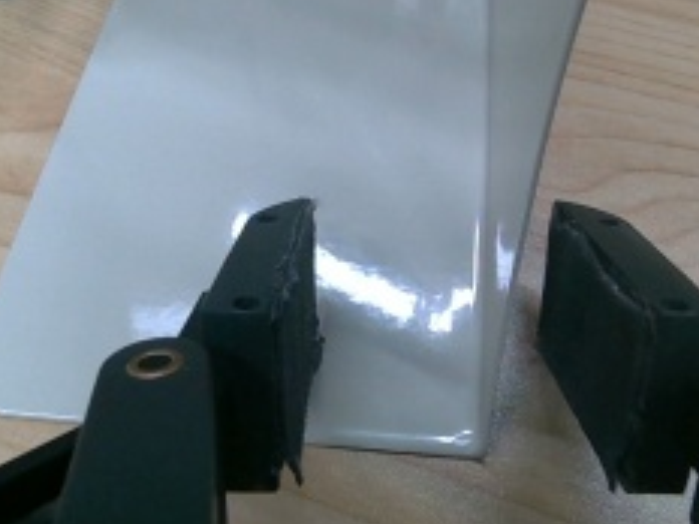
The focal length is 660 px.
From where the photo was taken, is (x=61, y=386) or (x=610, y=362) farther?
(x=61, y=386)

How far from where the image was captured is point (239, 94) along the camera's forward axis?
0.137 m

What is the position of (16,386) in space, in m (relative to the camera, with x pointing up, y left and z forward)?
(-0.020, 0.054, 0.111)

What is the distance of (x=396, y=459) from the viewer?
0.102m

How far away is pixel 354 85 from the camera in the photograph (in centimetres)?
13.7

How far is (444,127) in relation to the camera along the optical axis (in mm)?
131

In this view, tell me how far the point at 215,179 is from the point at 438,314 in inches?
2.00

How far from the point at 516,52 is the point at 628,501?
0.092 metres

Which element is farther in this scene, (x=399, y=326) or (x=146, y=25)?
(x=146, y=25)

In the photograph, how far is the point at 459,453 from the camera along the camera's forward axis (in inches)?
3.99

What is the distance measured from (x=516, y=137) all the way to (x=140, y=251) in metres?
0.076

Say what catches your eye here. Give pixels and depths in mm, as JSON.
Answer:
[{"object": "upright wall", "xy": [537, 85], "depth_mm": 135}]

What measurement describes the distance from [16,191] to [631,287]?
113 millimetres

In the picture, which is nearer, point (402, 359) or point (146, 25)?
point (402, 359)

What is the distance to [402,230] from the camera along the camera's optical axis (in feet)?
0.394

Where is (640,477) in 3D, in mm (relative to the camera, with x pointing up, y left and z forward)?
(-24, -32, 72)

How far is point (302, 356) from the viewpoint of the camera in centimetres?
8.4

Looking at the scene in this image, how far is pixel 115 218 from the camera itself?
12.5cm
